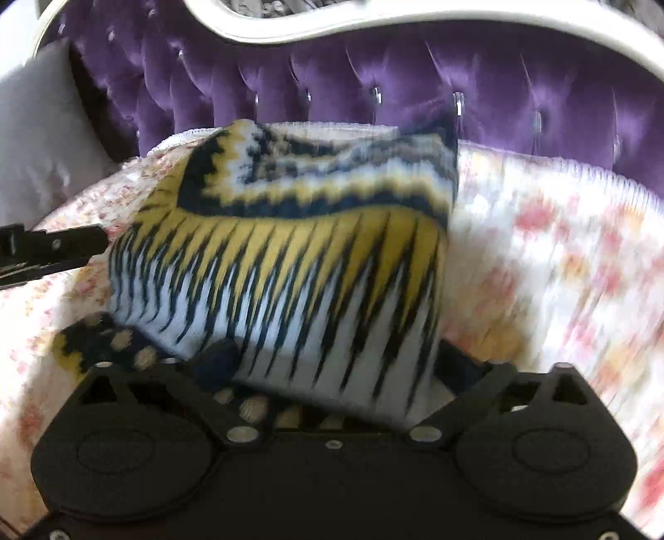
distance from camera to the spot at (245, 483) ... 4.3 centimeters
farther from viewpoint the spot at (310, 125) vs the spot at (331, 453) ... the spot at (310, 125)
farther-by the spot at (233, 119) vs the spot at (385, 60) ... 14.7 centimeters
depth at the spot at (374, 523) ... 3.5 centimeters
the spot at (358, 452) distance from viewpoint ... 5.2 centimeters
